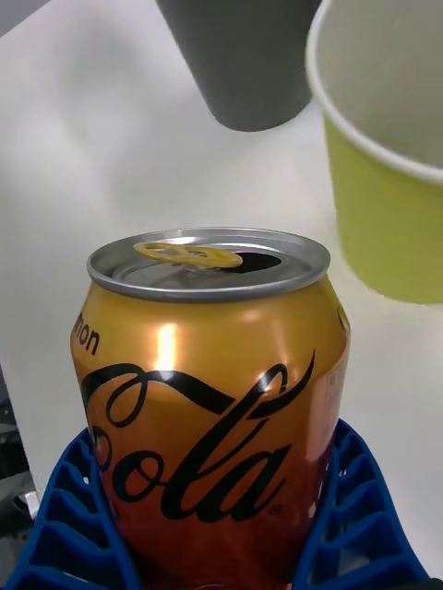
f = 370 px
(1) Report the depth value at the surface at 365,173. Report lengths in centimeters. Digits only.
Solution: 21.2
(2) What's the camera depth reading for the surface at 341,232 (centimeters)? Digits only.
Solution: 37.6
(3) From where this photo was taken, how far away is the surface at 146,189 (centimeters)? Digits only.
Solution: 53.9
(4) Which object has the greater depth, the surface at 233,207 or the surface at 374,245?
Solution: surface at 233,207
(5) Is the distance from the camera to the surface at 65,167 greater than the distance to the surface at 406,28?
Solution: Yes
